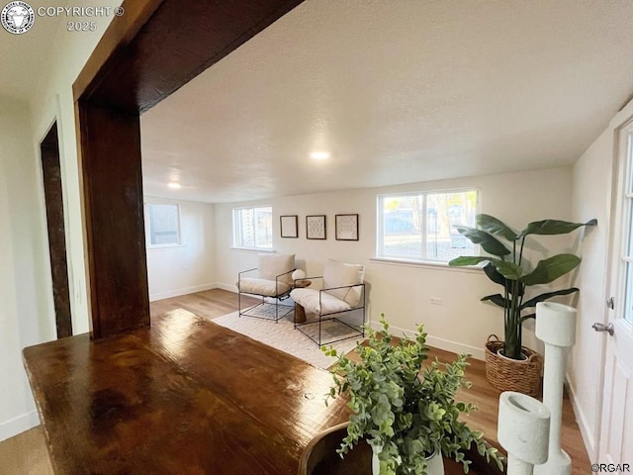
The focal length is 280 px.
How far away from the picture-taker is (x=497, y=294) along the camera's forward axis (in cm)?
254

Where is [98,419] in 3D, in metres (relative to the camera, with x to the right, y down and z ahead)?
(-0.47, 0.39, 0.60)

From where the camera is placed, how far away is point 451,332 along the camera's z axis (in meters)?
3.08

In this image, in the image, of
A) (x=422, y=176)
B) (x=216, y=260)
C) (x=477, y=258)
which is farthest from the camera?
(x=216, y=260)

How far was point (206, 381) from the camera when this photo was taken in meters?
0.75

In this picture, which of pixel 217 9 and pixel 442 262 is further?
pixel 442 262

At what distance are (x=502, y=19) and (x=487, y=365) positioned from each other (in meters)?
2.68

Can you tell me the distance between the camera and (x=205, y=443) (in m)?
0.53

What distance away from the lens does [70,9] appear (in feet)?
3.35

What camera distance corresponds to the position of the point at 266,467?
49 centimetres

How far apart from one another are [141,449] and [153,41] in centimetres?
83

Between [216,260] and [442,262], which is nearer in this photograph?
[442,262]

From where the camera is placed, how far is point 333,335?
3562 mm

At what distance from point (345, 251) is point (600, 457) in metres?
2.96

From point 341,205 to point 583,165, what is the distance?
2.56 m

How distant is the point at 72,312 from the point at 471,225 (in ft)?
11.1

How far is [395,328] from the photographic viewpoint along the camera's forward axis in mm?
3498

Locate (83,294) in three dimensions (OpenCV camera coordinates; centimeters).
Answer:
(-98, 24, 117)

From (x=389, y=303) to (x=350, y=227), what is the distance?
115 cm

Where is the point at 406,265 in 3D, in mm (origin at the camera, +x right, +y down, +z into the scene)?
(1097, 346, 3404)

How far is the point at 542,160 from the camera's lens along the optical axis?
2271 mm

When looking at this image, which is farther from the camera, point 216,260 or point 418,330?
point 216,260

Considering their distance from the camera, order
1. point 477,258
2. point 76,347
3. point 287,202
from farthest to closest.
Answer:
point 287,202 > point 477,258 > point 76,347
